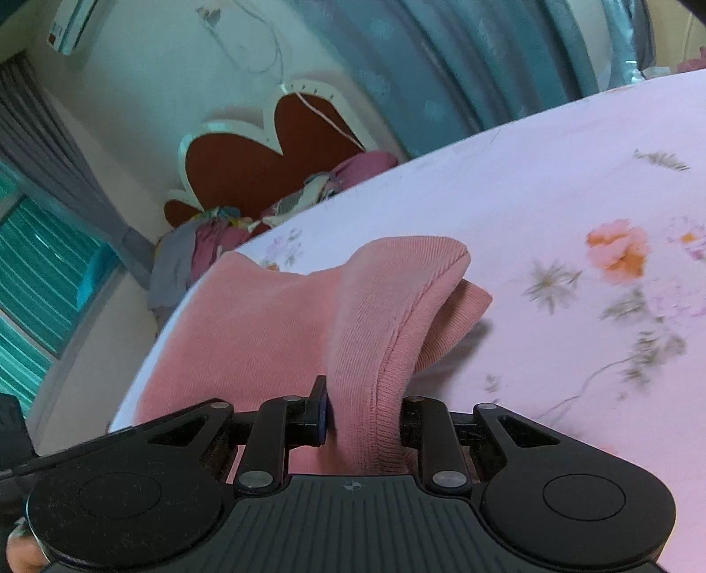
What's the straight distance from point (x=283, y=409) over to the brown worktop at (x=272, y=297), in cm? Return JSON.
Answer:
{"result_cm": null}
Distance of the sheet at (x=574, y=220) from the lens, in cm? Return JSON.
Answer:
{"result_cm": 22}
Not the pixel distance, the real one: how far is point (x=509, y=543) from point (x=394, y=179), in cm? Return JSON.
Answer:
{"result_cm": 46}
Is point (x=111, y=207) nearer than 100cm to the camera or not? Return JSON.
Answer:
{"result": false}
